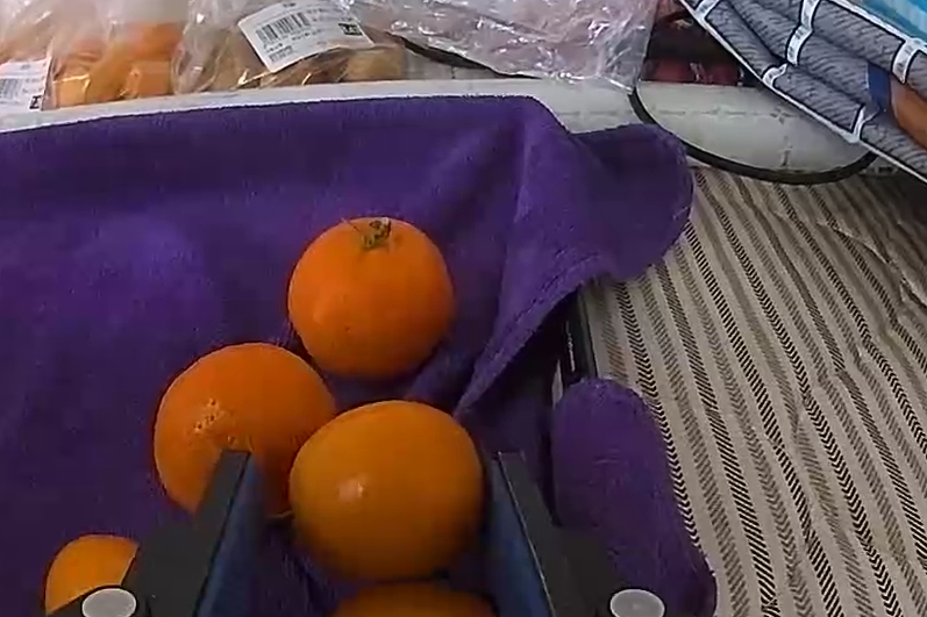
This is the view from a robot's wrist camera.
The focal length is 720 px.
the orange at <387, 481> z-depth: 108 mm.
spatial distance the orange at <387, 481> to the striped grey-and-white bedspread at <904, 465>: 146 mm.
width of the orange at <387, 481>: 32 mm.
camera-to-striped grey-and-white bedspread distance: 148 mm.
